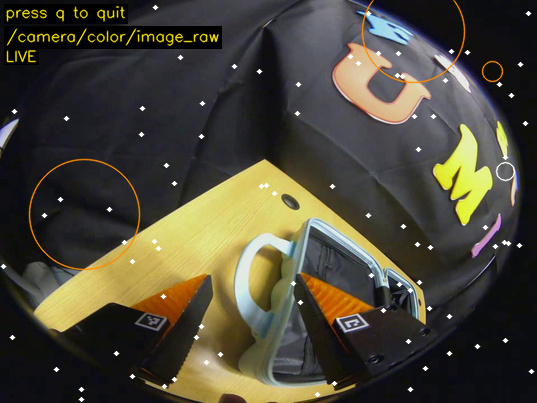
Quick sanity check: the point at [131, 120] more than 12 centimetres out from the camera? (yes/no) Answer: yes
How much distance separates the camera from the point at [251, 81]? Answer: 39.6 centimetres
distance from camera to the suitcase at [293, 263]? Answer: 18.2 centimetres
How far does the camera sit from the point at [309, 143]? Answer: 45.7 centimetres
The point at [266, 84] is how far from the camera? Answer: 40.1 centimetres
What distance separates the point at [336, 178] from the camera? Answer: 47.8 centimetres
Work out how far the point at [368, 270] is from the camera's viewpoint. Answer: 27.2 centimetres
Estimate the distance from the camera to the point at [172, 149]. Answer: 44.0 centimetres
